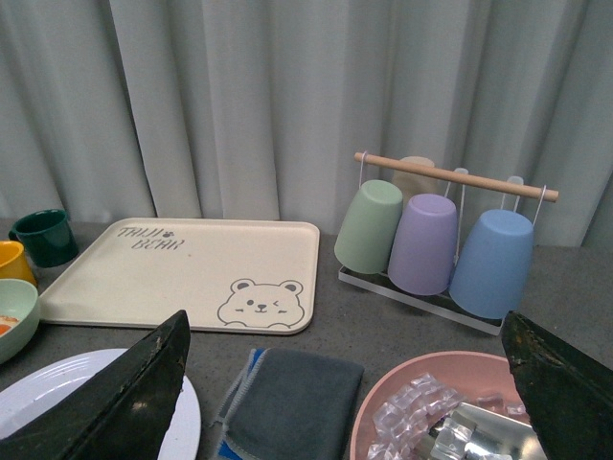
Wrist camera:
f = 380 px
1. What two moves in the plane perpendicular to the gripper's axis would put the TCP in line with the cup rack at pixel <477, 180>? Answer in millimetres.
To center the cup rack at pixel <477, 180> on the tool axis, the gripper moves 200 mm right and 107 mm down.
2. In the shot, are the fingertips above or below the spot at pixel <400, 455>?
In the shot, the fingertips are above the spot at pixel <400, 455>.
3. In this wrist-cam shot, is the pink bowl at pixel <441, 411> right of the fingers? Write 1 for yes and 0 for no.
1
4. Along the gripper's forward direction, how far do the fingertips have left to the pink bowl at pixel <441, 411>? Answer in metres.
The forward distance from the fingertips along the gripper's axis to the pink bowl at pixel <441, 411> is 0.111 m.
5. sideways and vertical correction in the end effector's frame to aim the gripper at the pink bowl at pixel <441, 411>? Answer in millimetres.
The in-plane displacement from the gripper axis to the pink bowl at pixel <441, 411> amounts to 96 mm right and 197 mm down.
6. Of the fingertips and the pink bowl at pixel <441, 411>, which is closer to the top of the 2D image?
The fingertips are closer to the top edge than the pink bowl at pixel <441, 411>.
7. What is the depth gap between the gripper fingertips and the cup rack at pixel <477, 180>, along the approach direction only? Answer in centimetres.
Depth-wise, along the approach, the cup rack at pixel <477, 180> lies in front of the fingers by 36.2 cm.
